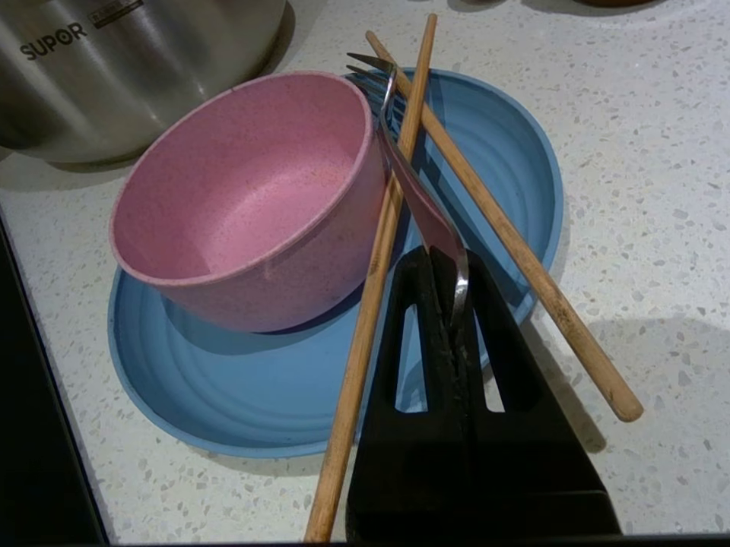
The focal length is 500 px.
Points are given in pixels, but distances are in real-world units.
What is the distance between the point at 544,330 and the point at 297,116, measured point to point? Use a full sentence.
From the point at 544,330 to the point at 297,116 it is 16.0 cm.
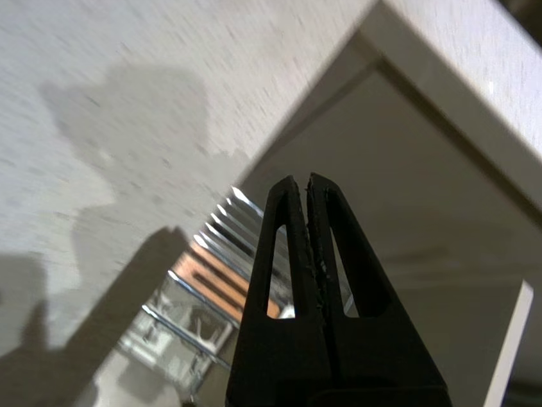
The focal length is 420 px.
What is the distance between the point at 190,231 and the point at 445,4, measured point to point? Use a full sentence.
From the point at 190,231 to the point at 445,4 it is 33.9 cm.
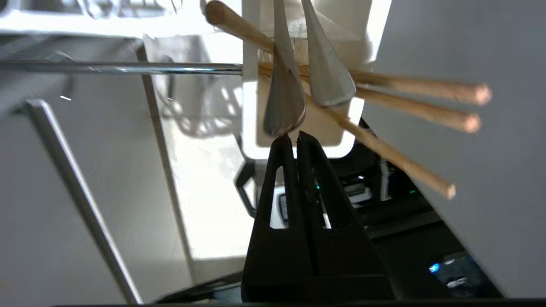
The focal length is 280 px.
What is the distance between the point at 215,290 and the point at 255,121, measured point to point? Use a full sentence.
From the point at 215,290 to the point at 255,121 it is 29.3 cm.
